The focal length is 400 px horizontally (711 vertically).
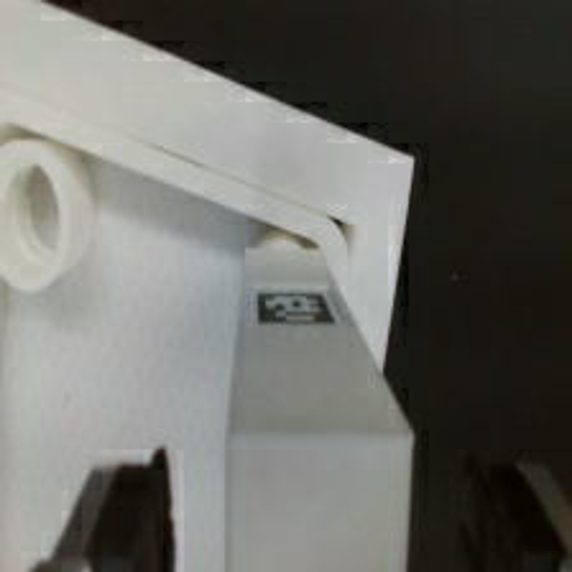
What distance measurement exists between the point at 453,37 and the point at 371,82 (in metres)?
0.041

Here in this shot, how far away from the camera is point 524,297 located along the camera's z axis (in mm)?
209

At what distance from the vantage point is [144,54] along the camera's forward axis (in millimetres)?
157

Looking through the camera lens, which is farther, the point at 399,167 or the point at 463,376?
the point at 463,376

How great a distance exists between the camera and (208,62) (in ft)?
0.604

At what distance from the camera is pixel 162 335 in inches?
7.60

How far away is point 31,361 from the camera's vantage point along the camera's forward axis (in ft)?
0.616

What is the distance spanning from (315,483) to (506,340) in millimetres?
180

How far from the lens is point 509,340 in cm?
21.1

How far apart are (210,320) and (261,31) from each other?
8.0 centimetres

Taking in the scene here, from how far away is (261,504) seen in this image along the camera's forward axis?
0.066 meters

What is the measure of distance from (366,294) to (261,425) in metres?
0.114

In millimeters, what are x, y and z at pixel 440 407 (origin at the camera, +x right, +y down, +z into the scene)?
(79, 37, 212)

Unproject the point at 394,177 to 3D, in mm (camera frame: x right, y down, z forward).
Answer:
(44, -25, 171)

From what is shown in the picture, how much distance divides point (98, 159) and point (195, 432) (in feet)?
0.277

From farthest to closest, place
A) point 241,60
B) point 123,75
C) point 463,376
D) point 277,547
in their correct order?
1. point 463,376
2. point 241,60
3. point 123,75
4. point 277,547

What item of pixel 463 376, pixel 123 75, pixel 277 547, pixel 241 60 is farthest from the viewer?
pixel 463 376

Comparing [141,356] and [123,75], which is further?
[141,356]

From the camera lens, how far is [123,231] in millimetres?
185

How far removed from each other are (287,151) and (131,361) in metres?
0.095

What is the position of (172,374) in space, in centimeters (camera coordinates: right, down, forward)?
(-5.7, 2.5, 19.6)

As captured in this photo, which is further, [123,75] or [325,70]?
[325,70]

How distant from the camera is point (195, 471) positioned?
20.2 cm
